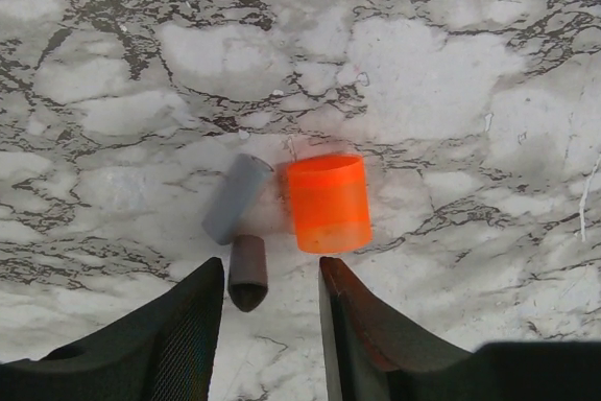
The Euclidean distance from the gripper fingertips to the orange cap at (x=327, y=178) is 1.4 inches.
